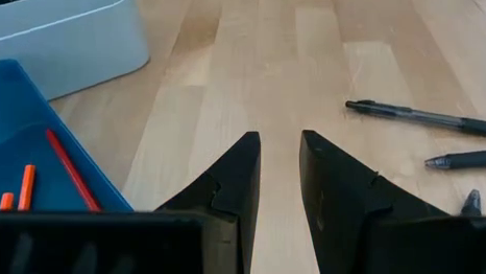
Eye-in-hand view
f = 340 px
The lateral and vertical move bringing the gripper in line with the orange pencil at pixel (28,178) is 18.3 cm left and 9.9 cm down.
The left/right displacement of the pen at pixel (472,127) relative to the tool tip is 16.1 cm right.
The along-axis distance from the fingertips to the pen at pixel (472,127) works out to 13.7 cm.
Counting only the direction the gripper points, the white bin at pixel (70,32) is ahead of the jaw tips by 20.2 cm.
In the wrist camera view, aligning the jaws with the white bin takes a move of 17.2 cm left and 0.0 cm up.
For the fingertips to be even with the orange pencil at pixel (28,178), the arm must advance 12.4 cm.
